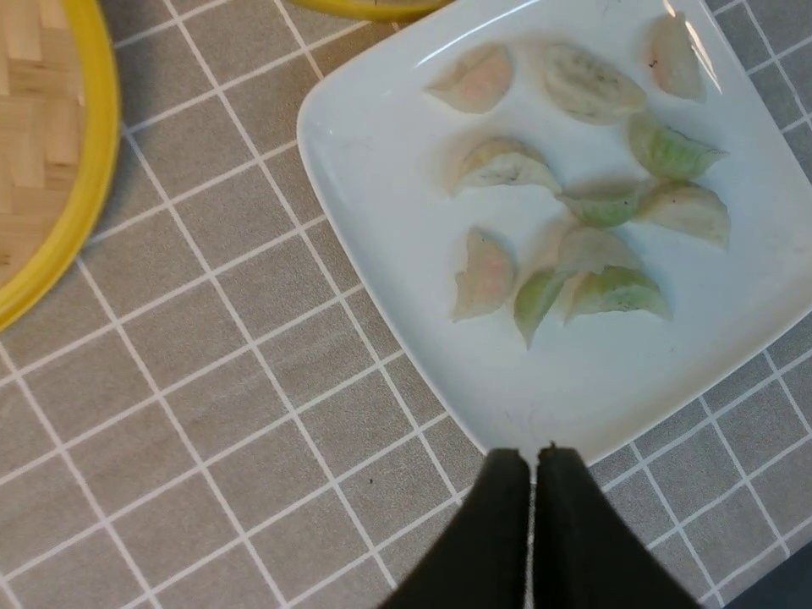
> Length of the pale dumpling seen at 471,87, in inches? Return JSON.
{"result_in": 1.6}
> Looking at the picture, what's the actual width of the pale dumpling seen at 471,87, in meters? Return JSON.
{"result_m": 0.030}
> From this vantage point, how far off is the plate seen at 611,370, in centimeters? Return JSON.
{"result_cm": 39.5}
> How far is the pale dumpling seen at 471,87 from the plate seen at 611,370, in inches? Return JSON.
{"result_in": 6.4}
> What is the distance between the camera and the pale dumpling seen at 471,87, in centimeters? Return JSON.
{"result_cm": 38.9}
